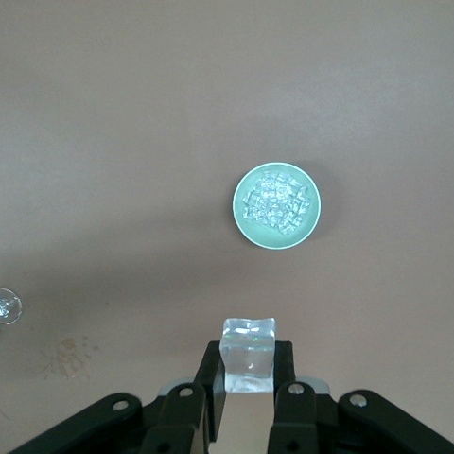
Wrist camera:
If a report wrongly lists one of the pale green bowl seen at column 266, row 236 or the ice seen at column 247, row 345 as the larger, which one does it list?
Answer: the ice
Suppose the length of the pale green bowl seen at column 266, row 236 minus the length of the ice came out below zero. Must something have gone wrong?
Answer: yes
